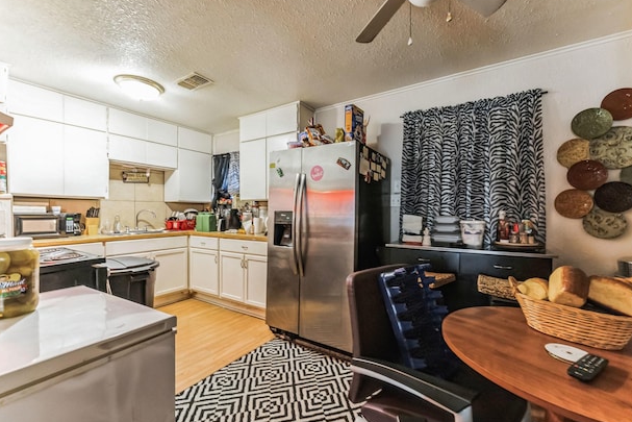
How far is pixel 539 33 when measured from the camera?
1.83 meters

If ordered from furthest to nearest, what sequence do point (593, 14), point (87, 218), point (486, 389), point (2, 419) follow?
point (87, 218) → point (593, 14) → point (486, 389) → point (2, 419)

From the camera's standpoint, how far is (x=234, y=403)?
1.73 metres

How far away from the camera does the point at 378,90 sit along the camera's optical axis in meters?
2.77

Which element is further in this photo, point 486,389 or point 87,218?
point 87,218

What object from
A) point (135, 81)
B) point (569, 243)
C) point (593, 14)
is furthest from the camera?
point (135, 81)

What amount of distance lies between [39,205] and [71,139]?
762 mm

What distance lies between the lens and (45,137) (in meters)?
2.74

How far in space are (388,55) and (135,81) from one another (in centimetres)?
223

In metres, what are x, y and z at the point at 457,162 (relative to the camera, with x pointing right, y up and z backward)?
(1.23, 0.42, -2.35)

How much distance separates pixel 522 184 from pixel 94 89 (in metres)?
4.01

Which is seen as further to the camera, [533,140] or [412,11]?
[533,140]

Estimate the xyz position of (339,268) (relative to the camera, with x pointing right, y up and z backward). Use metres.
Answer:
(0.20, -0.47, -2.27)

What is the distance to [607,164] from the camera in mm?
1850

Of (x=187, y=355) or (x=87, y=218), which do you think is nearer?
(x=187, y=355)

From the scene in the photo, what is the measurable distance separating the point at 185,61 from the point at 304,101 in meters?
1.24

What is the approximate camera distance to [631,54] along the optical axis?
180 cm

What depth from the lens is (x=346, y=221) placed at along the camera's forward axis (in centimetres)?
223

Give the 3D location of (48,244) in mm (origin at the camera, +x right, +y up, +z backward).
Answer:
(-2379, -295, -2530)

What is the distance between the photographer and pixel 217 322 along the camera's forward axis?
299 cm

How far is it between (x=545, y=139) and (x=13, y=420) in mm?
2957

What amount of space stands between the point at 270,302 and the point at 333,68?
2219 mm

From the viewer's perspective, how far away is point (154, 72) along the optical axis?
2.46 m
